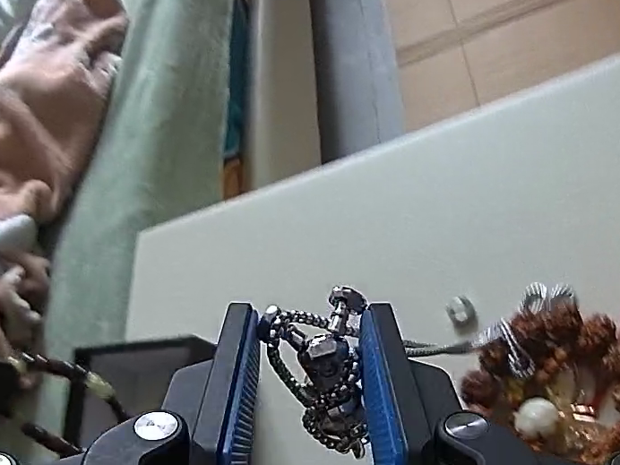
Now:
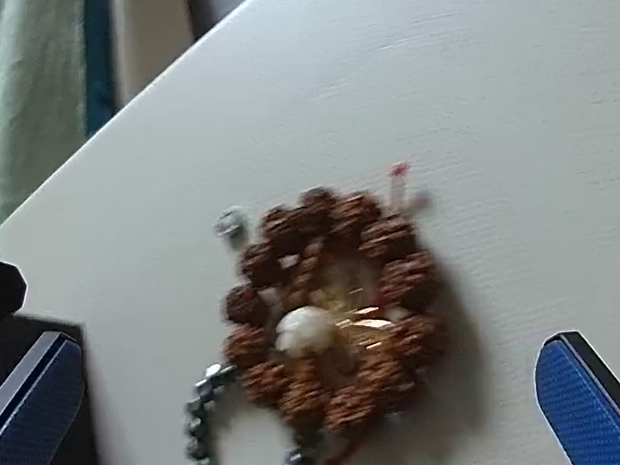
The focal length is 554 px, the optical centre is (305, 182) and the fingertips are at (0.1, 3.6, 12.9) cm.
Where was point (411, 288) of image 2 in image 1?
out of view
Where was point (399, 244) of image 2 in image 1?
out of view
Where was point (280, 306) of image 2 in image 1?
[508, 393]
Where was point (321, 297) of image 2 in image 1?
[550, 392]
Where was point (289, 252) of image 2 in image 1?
[540, 353]
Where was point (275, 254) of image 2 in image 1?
[520, 351]
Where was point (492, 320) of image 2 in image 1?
out of view
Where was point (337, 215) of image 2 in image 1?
[587, 332]
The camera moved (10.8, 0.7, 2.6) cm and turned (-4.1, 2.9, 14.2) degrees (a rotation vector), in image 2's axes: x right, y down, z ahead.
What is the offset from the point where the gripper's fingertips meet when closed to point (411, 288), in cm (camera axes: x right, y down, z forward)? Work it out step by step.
Match in image 1: out of view, so can't triangulate
Depth by eye ≈ 16.7 cm
Right of the camera = (x - centre x) · depth / focal length = (411 - 305) · 16.7 / 554 = 3.2 cm
Down from the camera = (y - centre y) · depth / focal length = (288 - 182) · 16.7 / 554 = 3.2 cm
From the fingertips = (right, down, depth) - fingertips = (3.2, 3.2, 16.7) - (0.1, 3.6, 12.9) = (3.1, -0.4, 3.8) cm
Between the fingers? no
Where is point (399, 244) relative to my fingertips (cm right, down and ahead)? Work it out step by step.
Match in image 1: out of view, so can't triangulate
Depth by eye ≈ 17.8 cm
Right of the camera = (x - centre x) · depth / focal length = (399 - 305) · 17.8 / 554 = 3.0 cm
Down from the camera = (y - centre y) · depth / focal length = (244 - 182) · 17.8 / 554 = 2.0 cm
From the fingertips = (right, down, depth) - fingertips = (3.0, 2.0, 17.8) - (0.1, 3.6, 12.9) = (2.9, -1.6, 4.9) cm
Between the fingers? no
